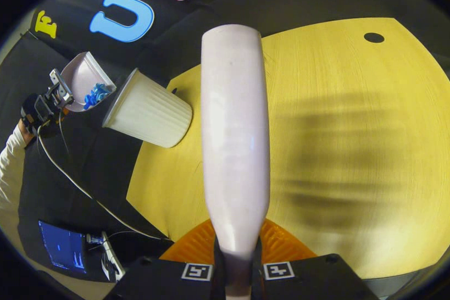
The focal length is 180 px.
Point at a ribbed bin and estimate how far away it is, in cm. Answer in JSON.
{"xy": [149, 110], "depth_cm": 44.2}
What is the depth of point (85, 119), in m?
0.719
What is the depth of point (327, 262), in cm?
6.4
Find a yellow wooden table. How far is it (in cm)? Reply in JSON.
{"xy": [362, 152], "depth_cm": 20.7}
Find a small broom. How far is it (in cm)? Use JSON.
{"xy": [234, 142], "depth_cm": 8.7}
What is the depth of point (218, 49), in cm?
8.3
